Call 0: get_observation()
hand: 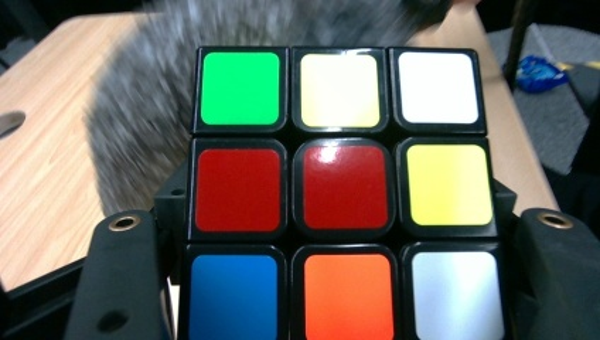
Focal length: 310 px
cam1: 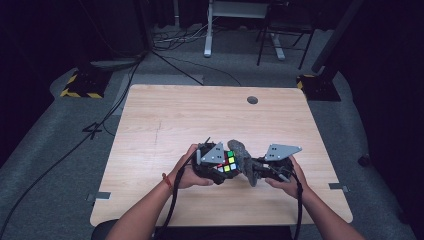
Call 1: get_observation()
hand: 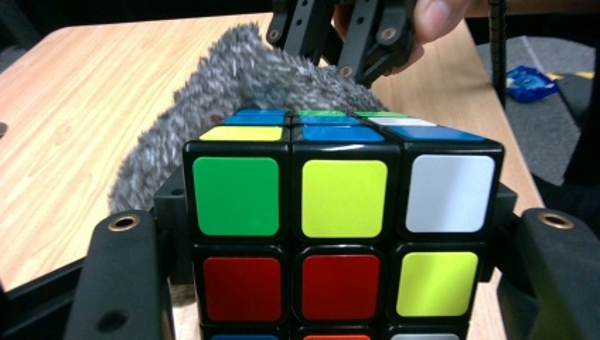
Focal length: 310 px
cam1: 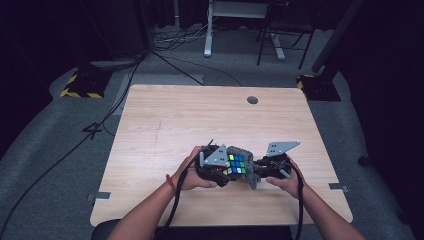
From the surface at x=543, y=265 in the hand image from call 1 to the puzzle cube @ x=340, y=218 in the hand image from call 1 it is 3.8 cm.
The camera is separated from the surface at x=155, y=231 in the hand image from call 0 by 7.1 cm.
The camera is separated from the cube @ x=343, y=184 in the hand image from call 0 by 7.0 cm.
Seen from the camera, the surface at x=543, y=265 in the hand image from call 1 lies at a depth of 5.5 cm.
